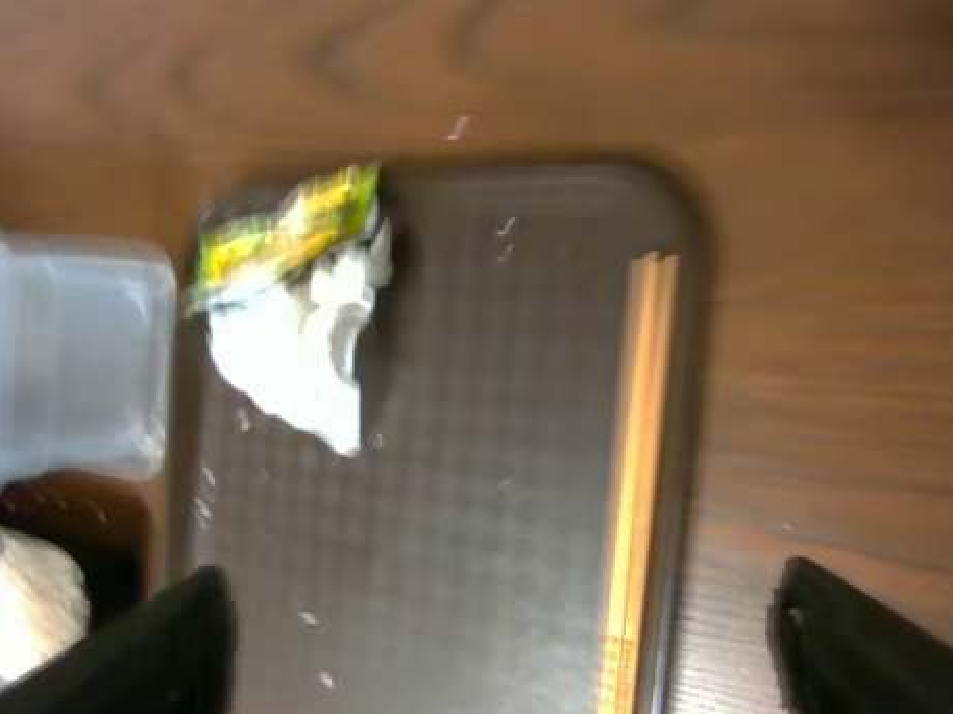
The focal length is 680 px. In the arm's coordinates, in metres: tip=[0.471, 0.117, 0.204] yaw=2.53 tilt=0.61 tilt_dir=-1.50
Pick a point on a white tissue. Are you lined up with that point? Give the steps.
White tissue: pixel (282, 337)
Going straight down, the gripper lands at: (696, 470)
Offset right in the picture ≈ -0.203 m
Offset up in the picture ≈ 0.062 m
Picture right, in the arm's axes = (cos(yaw), sin(yaw)) = (cos(2.53), sin(2.53)) = (-0.819, 0.574)
Picture up, in the arm's axes = (-sin(yaw), cos(yaw)) = (-0.574, -0.819)
Move = offset right × picture right + offset up × picture up = -0.203 × (-0.819, 0.574) + 0.062 × (-0.574, -0.819) = (0.131, -0.167) m
Target = tip + move = (0.471, 0.117) + (0.131, -0.167) = (0.602, -0.050) m
Distance to move = √(0.131² + (-0.167)²) = 0.212 m
Lined up (within 0.02 m)? 0.212 ≥ 0.02, so no
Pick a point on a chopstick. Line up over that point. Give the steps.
Chopstick: pixel (649, 322)
Going straight down, the gripper lands at: (696, 470)
Offset right in the picture ≈ -0.020 m
Offset up in the picture ≈ 0.065 m
Picture right, in the arm's axes = (cos(yaw), sin(yaw)) = (cos(2.53), sin(2.53)) = (-0.819, 0.574)
Picture up, in the arm's axes = (-sin(yaw), cos(yaw)) = (-0.574, -0.819)
Move = offset right × picture right + offset up × picture up = -0.020 × (-0.819, 0.574) + 0.065 × (-0.574, -0.819) = (-0.021, -0.065) m
Target = tip + move = (0.471, 0.117) + (-0.021, -0.065) = (0.450, 0.052) m
Distance to move = √((-0.021)² + (-0.065)²) = 0.068 m
Lined up already (within 0.02 m)? 0.068 ≥ 0.02, so no
